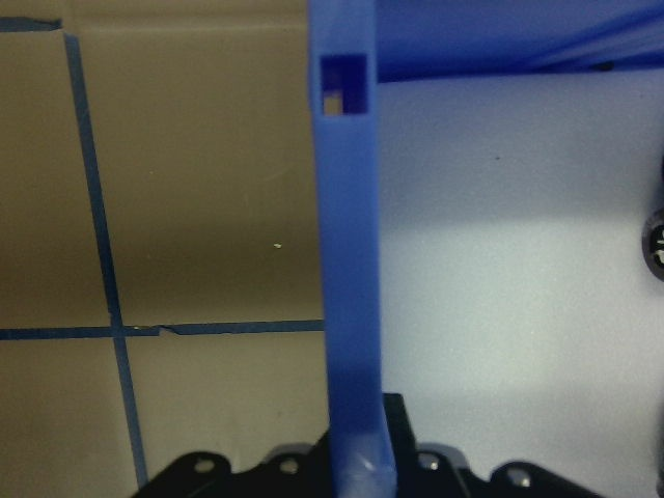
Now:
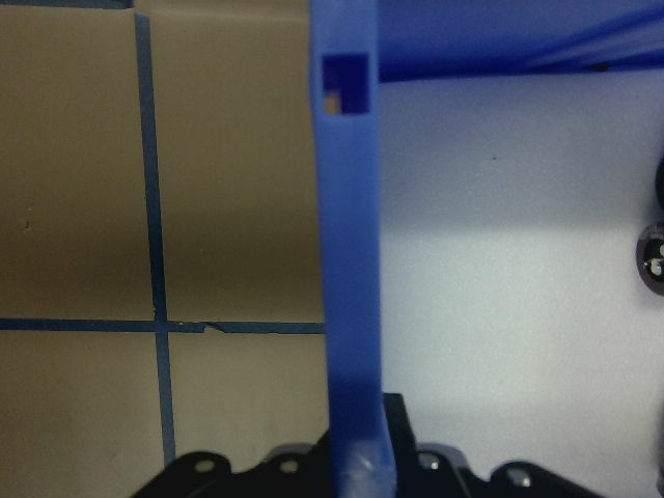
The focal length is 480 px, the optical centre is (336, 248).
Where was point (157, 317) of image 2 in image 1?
[113, 323]
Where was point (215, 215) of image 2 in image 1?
[159, 221]
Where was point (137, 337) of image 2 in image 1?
[94, 343]
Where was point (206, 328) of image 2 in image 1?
[162, 331]
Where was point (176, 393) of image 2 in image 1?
[139, 395]
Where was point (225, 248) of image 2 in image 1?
[172, 253]
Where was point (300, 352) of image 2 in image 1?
[254, 349]
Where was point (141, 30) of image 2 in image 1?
[71, 49]
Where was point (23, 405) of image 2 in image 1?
out of view
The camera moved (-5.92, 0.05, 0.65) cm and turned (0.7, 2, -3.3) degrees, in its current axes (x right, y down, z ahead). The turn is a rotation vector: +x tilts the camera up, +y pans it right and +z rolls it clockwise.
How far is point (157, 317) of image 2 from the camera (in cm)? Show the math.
Match in image 1: (113, 323)
Lens distortion: small
Corrected for the turn = (113, 323) rotated by (-0.7, -2, 3.3) degrees = (88, 317)
Parallax in x = 88 - 157 = -69 px
Pixels from centre = 88 - 336 = -248 px
Depth = (focal length · move right - pixels from centre · move ahead) / parallax = (480 · (-5.92) - (-248) · 0.65) / (-69) = (-2841.6 - (-161.2)) / (-69) = -2680.4 / (-69) = 38.8 cm
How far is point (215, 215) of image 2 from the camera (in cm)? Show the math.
Match in image 1: (159, 221)
Lens distortion: small
Corrected for the turn = (159, 221) rotated by (-0.7, -2, 3.3) degrees = (142, 216)
Parallax in x = 142 - 215 = -73 px
Pixels from centre = 142 - 336 = -194 px
Depth = (focal length · move right - pixels from centre · move ahead) / parallax = (480 · (-5.92) - (-194) · 0.65) / (-73) = (-2841.6 - (-126.1)) / (-73) = -2715.5 / (-73) = 37.2 cm
